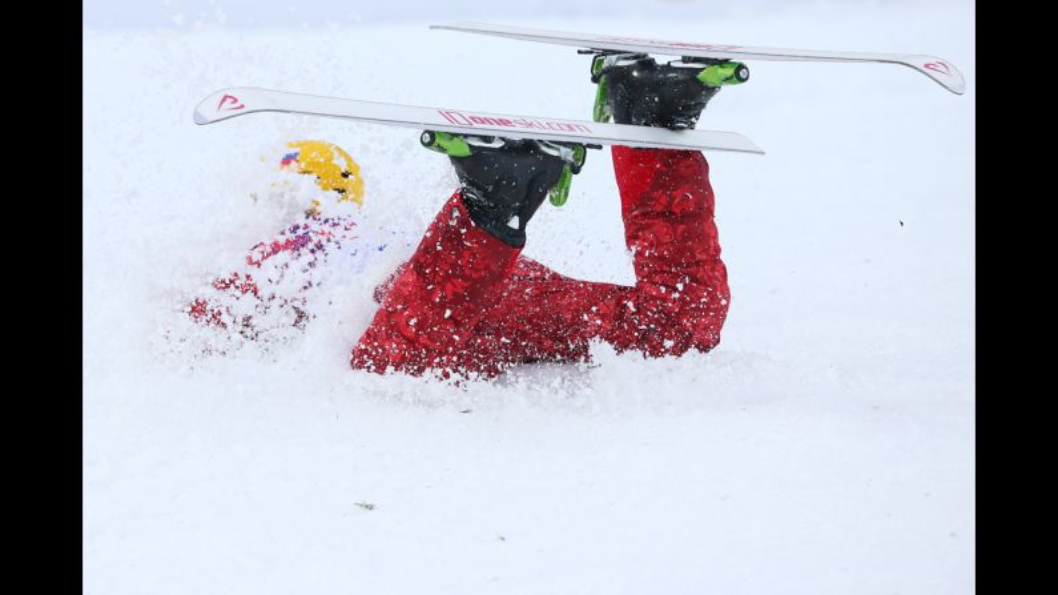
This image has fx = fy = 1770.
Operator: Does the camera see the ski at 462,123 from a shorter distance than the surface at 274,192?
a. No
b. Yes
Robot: b
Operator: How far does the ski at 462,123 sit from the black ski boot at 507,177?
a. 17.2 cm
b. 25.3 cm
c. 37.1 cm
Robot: b
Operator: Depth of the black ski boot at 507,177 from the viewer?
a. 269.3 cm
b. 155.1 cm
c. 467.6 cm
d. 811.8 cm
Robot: c
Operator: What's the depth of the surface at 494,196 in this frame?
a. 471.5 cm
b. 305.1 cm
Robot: a
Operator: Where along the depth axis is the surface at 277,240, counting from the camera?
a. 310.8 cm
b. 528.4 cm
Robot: b
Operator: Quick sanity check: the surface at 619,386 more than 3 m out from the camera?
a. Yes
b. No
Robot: a
